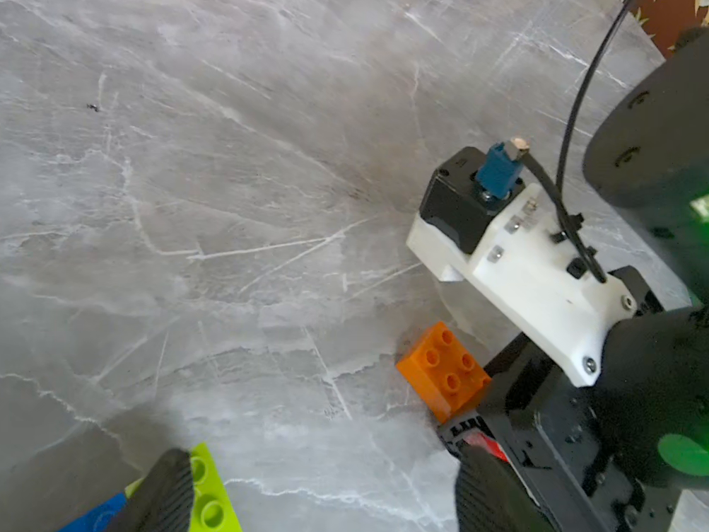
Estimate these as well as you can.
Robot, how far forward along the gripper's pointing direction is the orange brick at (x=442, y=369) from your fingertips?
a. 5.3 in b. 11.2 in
a
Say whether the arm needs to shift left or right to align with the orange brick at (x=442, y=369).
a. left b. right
b
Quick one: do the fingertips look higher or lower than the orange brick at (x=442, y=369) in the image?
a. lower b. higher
a
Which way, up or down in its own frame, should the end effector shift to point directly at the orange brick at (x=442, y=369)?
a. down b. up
a
